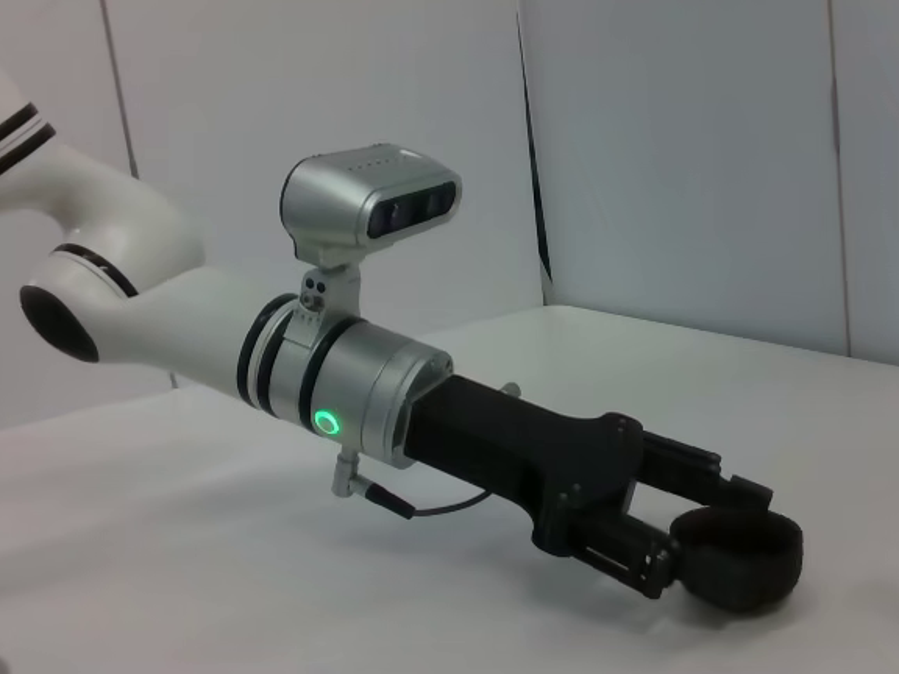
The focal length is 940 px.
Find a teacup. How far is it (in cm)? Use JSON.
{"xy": [734, 559], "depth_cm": 36.4}
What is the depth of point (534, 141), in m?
1.002
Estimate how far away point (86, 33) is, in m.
0.784
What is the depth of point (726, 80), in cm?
75.6
